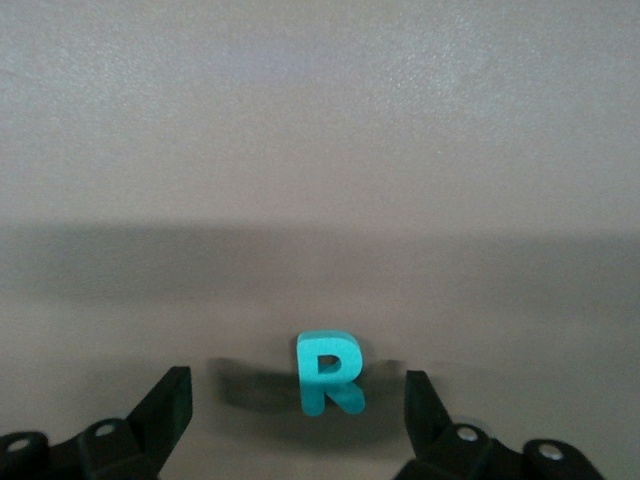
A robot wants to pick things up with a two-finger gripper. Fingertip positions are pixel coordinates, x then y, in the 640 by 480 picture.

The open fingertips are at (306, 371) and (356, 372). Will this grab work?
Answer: No

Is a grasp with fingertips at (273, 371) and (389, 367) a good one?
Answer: Yes

